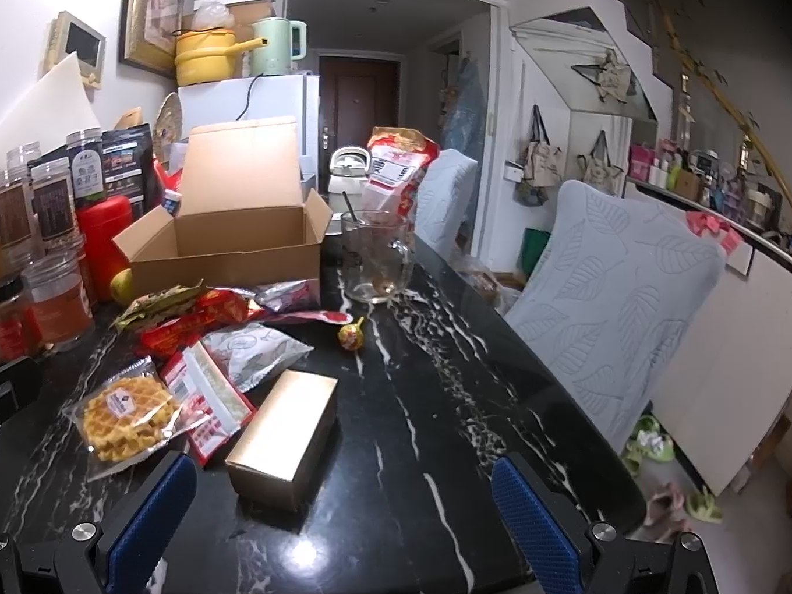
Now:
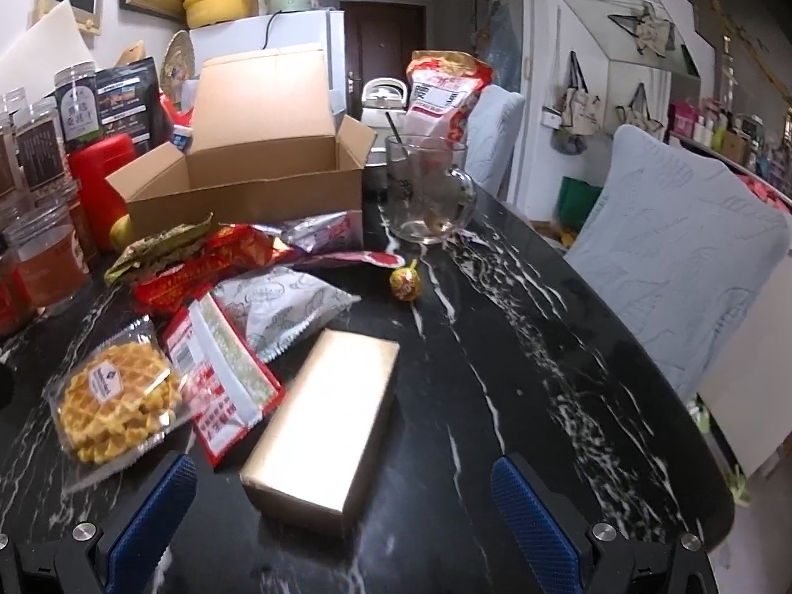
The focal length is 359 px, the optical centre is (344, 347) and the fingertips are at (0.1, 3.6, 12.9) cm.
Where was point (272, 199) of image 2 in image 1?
[247, 267]
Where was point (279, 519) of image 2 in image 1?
[251, 499]
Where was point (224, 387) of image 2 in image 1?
[212, 409]
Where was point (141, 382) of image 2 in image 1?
[150, 404]
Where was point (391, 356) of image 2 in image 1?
[332, 387]
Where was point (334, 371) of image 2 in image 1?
[292, 397]
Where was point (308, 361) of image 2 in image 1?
[273, 391]
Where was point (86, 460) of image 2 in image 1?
[105, 460]
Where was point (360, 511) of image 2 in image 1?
[306, 494]
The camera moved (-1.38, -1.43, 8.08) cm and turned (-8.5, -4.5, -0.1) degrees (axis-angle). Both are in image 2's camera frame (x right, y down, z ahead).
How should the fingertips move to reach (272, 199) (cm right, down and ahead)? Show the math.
Same point in image 1: (247, 267)
Lens distortion: too large to triangulate
Estimated depth ≈ 30.4 cm
Right of the camera ≈ -6.6 cm
Down from the camera ≈ -13.6 cm
From the fingertips = (right, down, depth) - fingertips = (-6.6, -13.6, 30.4) - (0.1, 3.6, 12.9) = (-6.7, -17.2, 17.5) cm
If I closed now, would that point be between the fingertips? no
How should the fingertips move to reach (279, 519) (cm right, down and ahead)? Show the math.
Same point in image 1: (251, 499)
Lens distortion: noticeable, but triangulation still works here
Corrected for the turn = (251, 499) rotated by (8.5, 4.5, 0.1) degrees = (284, 437)
Disparity in y = 437 - 519 = -82 px
Pixels from centre = 437 - 347 = 90 px
Depth = (focal length * move down - pixels from centre * move ahead) / disparity = (359 * (-1.43) - 90 * 8.08) / (-82) = (-513.37 - 727.2) / (-82) = -1240.57 / (-82) = 15.1 cm
Right of the camera ≈ -3.0 cm
Down from the camera ≈ 8.0 cm
From the fingertips = (right, down, depth) - fingertips = (-3.0, 8.0, 15.1) - (0.1, 3.6, 12.9) = (-3.1, 4.4, 2.2) cm
If I closed now, would that point be between the fingertips? no
